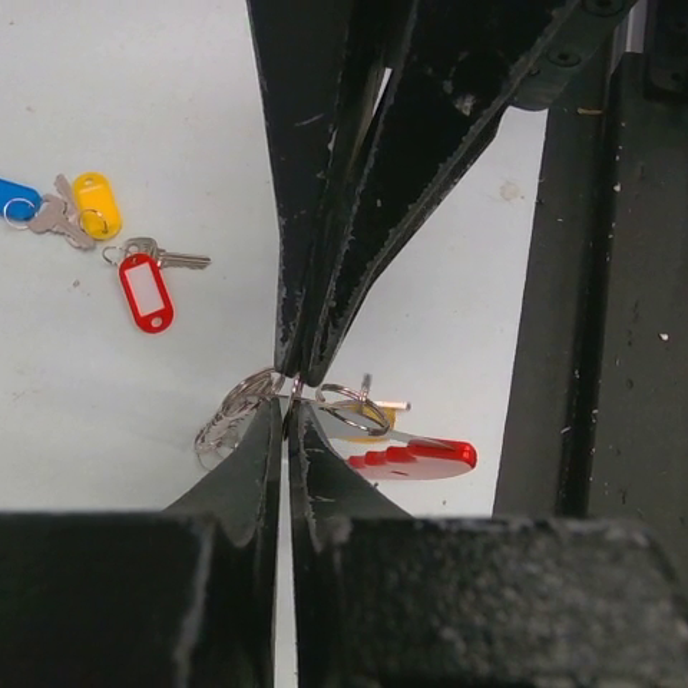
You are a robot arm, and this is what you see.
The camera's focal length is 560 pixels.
### Would moving the gripper rightward in the image take it from the blue-tagged key at (2, 197) toward the red-tagged key at (138, 271)?
Yes.

### If the robot pushed the red-tagged key at (138, 271) sideways toward the blue-tagged key at (2, 197), would it push to the left or right, as seen by the camera?
Left.

